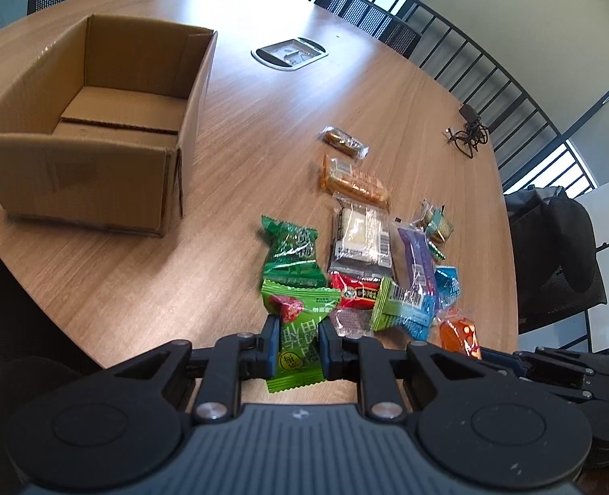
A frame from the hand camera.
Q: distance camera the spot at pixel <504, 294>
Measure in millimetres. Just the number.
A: 419
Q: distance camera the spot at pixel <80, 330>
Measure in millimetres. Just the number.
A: 163
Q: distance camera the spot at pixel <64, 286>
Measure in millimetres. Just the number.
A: 170
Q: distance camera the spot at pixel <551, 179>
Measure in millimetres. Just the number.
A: 1532
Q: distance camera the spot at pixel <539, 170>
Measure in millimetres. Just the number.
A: 1549
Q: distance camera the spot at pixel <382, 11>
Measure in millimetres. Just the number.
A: 924
